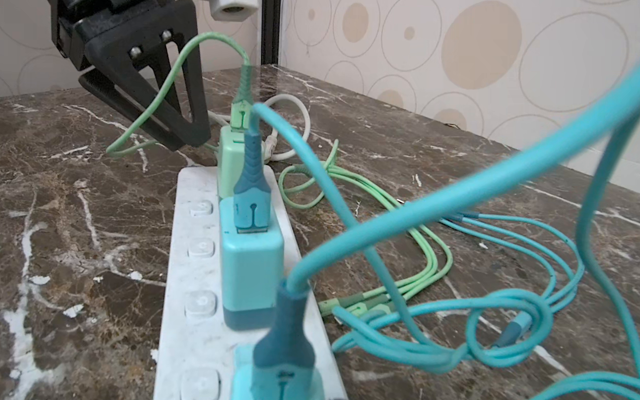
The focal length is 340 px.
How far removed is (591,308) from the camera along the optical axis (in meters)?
0.248

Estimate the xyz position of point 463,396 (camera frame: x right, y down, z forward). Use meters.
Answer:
(0.072, 0.094, 0.177)

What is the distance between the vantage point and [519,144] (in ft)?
1.721

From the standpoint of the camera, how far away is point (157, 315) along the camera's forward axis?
185 millimetres

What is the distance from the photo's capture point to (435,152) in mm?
447

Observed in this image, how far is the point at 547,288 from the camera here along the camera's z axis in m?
0.255

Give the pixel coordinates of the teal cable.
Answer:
(452, 200)

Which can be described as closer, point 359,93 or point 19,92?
point 19,92

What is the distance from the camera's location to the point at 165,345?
135mm

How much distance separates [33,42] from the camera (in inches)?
19.12

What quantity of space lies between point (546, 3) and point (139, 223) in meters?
0.527

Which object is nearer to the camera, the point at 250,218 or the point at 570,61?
the point at 250,218

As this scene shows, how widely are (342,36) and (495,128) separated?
1.035ft

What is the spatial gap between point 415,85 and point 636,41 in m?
0.255

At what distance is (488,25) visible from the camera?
0.518m

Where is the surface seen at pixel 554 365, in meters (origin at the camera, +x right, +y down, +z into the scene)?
(0.130, 0.088, 0.203)

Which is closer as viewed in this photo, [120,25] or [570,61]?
[120,25]

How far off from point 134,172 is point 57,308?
0.535 feet
